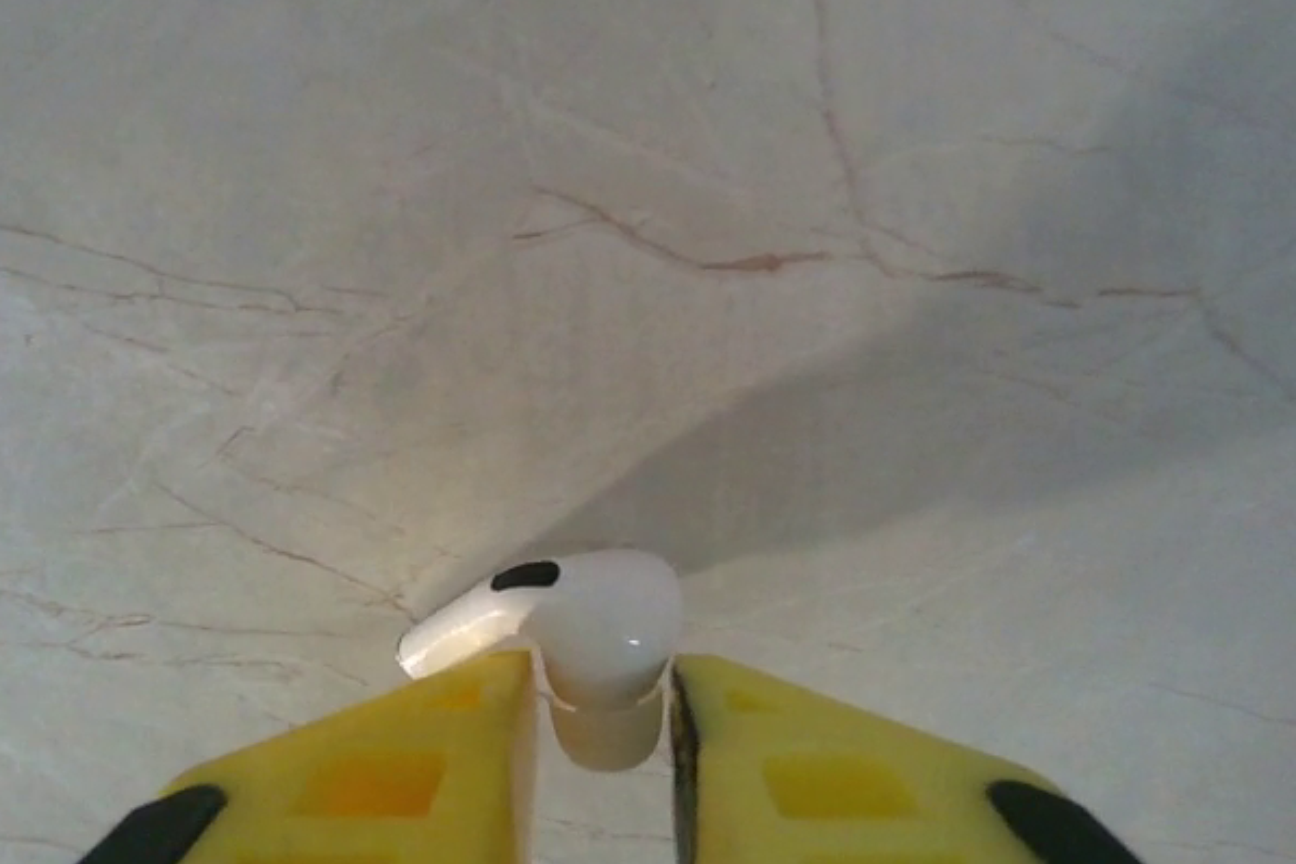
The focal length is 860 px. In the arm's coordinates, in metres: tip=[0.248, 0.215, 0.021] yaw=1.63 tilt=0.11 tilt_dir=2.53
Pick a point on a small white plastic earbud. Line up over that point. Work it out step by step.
Small white plastic earbud: pixel (604, 611)
Going straight down, the gripper lands at: (604, 698)
Gap right in the picture ≈ 0.001 m
Gap up in the picture ≈ 0.010 m
Picture right, in the arm's axes = (cos(yaw), sin(yaw)) = (cos(1.63), sin(1.63)) = (-0.059, 0.998)
Picture up, in the arm's axes = (-sin(yaw), cos(yaw)) = (-0.998, -0.059)
Move = gap right × picture right + gap up × picture up = 0.001 × (-0.059, 0.998) + 0.010 × (-0.998, -0.059) = (-0.010, 0.000) m
New position = tip + move = (0.248, 0.215) + (-0.010, 0.000) = (0.238, 0.215) m
Length of the move = √((-0.010)² + 0.000²) = 0.010 m
Lined up already (within 0.02 m)? 0.010 < 0.02, so yes
